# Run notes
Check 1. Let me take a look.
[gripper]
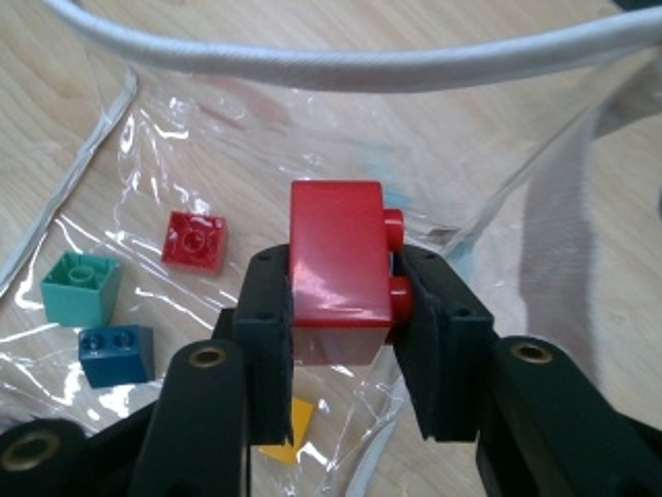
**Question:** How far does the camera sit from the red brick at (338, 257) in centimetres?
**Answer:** 9.6 centimetres

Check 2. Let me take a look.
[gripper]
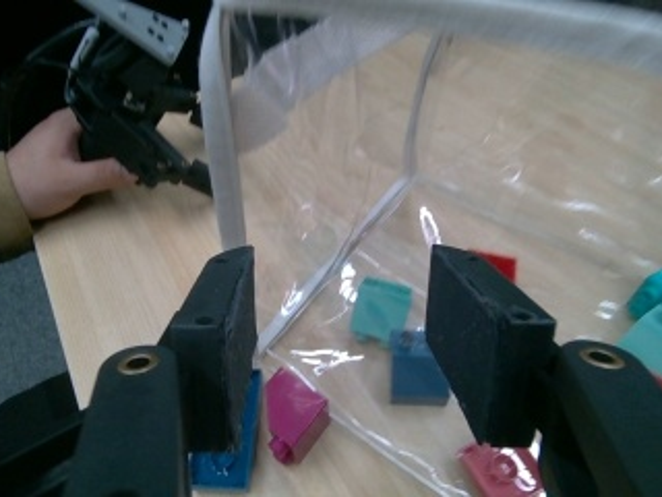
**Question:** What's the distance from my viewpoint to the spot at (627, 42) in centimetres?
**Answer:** 10.0 centimetres

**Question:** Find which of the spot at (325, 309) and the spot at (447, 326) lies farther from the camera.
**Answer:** The spot at (325, 309)

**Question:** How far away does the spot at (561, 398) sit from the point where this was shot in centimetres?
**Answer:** 6.8 centimetres

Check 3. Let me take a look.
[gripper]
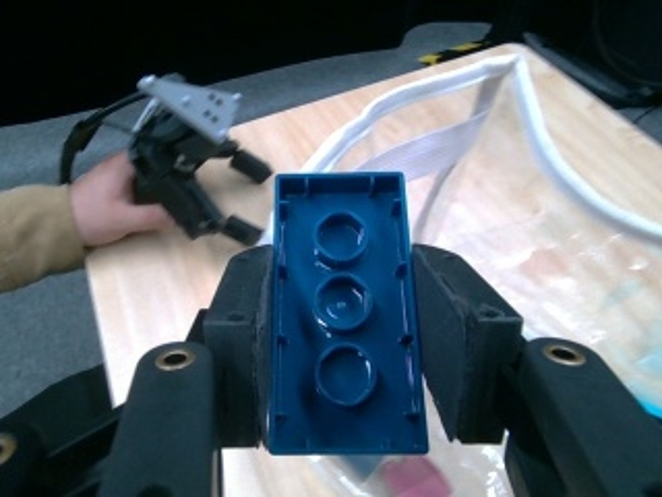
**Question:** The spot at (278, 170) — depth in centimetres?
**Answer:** 47.8 centimetres

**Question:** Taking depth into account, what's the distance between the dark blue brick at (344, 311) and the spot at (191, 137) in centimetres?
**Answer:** 28.9 centimetres

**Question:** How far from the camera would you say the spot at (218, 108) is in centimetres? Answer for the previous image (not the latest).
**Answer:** 13.9 centimetres

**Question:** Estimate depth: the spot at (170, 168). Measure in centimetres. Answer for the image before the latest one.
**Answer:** 32.0 centimetres

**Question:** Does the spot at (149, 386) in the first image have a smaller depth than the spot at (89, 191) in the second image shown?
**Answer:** Yes

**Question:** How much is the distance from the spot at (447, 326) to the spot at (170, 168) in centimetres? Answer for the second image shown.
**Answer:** 27.6 centimetres

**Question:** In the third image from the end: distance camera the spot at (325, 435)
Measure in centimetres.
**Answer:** 25.8 centimetres

